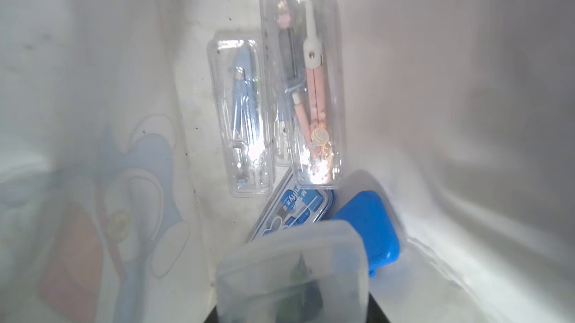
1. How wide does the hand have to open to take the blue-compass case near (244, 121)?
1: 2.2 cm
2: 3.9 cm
2
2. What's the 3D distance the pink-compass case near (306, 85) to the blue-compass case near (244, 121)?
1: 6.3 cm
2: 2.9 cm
1
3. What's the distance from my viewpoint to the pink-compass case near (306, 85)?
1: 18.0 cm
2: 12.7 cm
1
